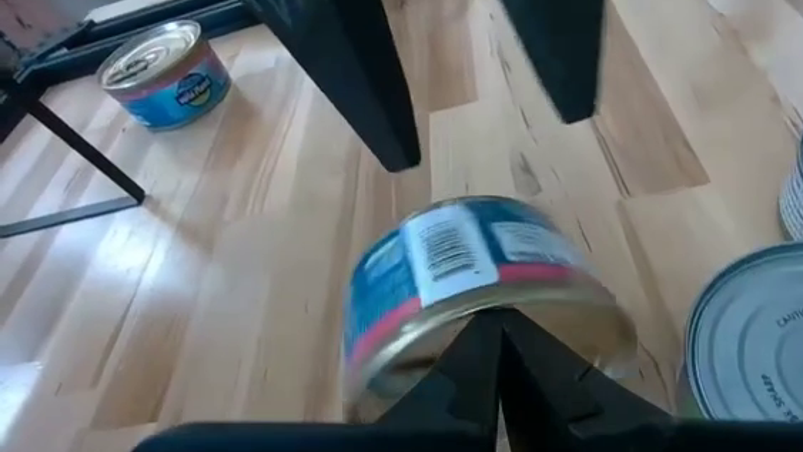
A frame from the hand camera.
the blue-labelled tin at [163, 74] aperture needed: 3.0 inches
